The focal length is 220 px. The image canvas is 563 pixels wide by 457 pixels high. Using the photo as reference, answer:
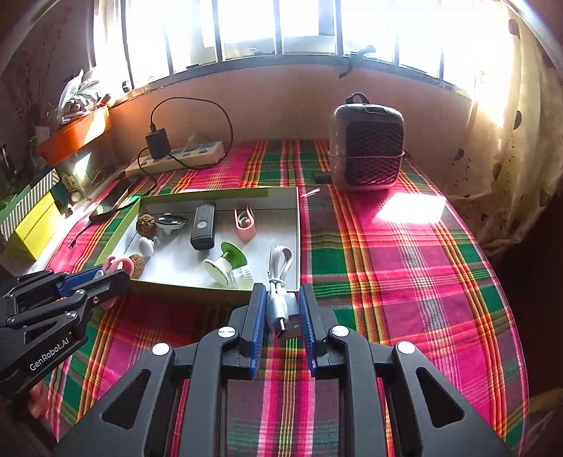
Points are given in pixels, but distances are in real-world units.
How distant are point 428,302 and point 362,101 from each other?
29.8 centimetres

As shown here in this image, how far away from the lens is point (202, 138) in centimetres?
47.3

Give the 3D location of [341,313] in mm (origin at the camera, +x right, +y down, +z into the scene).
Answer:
(55, 70, 181)

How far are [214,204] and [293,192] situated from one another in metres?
0.10

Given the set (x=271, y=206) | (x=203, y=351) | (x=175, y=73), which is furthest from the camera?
(x=175, y=73)

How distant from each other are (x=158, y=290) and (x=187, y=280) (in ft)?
0.13

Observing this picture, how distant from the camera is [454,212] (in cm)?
27.3

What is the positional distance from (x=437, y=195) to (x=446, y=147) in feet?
0.98

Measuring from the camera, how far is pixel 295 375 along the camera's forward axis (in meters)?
0.14

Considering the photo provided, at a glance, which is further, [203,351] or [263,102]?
[263,102]

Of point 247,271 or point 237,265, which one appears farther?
point 237,265

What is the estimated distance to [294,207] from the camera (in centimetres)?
28.4

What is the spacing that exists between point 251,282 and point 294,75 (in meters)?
0.45

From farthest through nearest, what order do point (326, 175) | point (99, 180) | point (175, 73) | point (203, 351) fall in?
1. point (99, 180)
2. point (175, 73)
3. point (326, 175)
4. point (203, 351)

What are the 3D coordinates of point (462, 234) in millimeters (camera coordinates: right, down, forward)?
(272, -2, 237)

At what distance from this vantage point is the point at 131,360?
14.7 centimetres

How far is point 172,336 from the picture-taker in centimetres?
16.9

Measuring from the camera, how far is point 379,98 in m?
0.40

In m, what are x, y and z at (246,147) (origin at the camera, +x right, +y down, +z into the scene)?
(-0.078, -0.209, 0.480)

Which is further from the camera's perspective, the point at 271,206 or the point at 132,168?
the point at 132,168

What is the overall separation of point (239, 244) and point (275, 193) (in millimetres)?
80

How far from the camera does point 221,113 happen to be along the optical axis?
18.17 inches

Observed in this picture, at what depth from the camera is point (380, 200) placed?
302 mm
